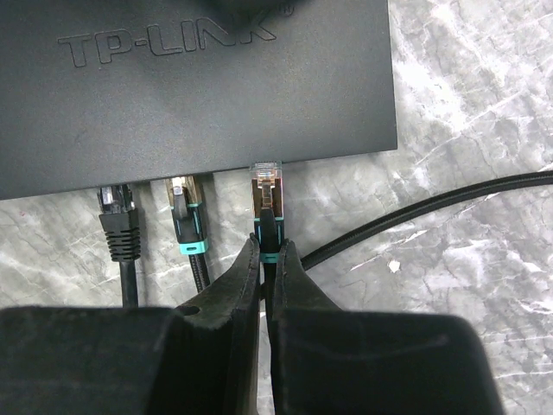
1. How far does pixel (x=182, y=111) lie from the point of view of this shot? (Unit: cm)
12.5 centimeters
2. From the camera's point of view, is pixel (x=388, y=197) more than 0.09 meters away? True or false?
true
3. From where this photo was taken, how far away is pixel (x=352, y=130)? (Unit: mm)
125 millimeters
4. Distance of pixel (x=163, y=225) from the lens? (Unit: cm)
15.8 centimeters
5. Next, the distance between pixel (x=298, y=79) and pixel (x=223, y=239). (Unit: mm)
79 millimeters
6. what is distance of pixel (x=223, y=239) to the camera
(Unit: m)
0.159 meters
